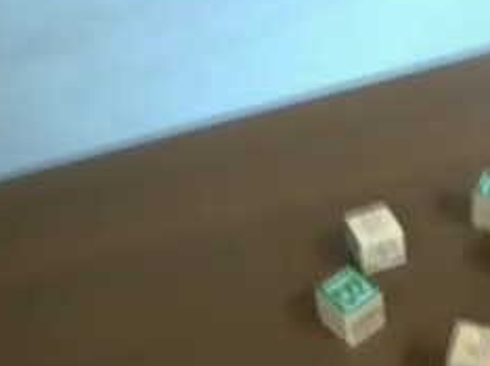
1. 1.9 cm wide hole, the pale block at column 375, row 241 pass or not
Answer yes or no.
No.
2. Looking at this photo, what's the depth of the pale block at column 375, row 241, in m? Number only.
0.454
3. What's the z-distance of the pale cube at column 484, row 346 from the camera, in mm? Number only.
375
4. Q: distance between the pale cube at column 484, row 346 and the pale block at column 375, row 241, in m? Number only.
0.103
